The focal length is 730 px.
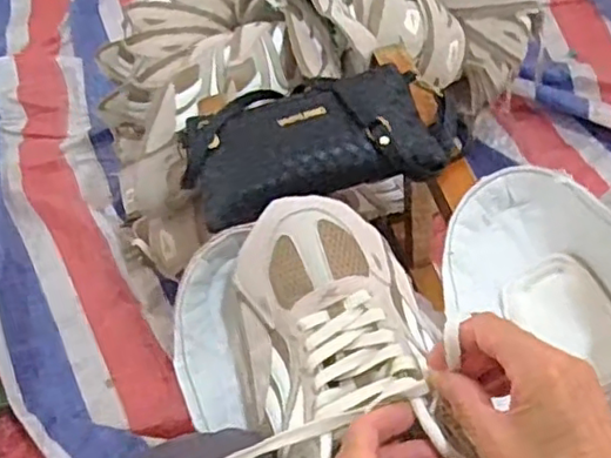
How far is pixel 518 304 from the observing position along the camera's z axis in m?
0.515

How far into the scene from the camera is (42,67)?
121.7 cm

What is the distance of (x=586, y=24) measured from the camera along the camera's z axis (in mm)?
1184

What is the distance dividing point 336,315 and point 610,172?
69.9 cm

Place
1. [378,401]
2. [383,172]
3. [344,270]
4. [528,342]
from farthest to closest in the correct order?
[383,172]
[344,270]
[378,401]
[528,342]

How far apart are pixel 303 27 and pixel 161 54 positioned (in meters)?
0.163

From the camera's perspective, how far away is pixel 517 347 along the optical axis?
360mm

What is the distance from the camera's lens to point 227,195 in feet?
2.012

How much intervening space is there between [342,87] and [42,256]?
57.5 cm

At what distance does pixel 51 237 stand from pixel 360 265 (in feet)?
2.310

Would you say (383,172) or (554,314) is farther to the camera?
(383,172)

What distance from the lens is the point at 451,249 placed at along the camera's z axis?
0.542m

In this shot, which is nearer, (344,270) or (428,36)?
(344,270)

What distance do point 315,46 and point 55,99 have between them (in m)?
0.583

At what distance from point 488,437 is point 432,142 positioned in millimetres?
323

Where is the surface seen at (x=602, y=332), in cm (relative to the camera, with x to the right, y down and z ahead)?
(20.1, 7.1, 48.8)

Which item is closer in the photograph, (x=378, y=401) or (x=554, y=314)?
(x=378, y=401)

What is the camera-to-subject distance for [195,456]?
0.416 metres

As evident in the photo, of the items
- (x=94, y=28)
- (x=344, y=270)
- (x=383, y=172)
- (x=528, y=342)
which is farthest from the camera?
(x=94, y=28)

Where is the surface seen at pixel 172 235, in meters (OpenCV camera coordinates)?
(-0.154, 0.007, 0.845)

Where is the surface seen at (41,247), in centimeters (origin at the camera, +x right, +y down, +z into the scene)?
(-37.0, 2.5, 103.8)

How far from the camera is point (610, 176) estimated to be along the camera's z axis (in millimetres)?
996

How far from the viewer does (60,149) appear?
1.131 meters
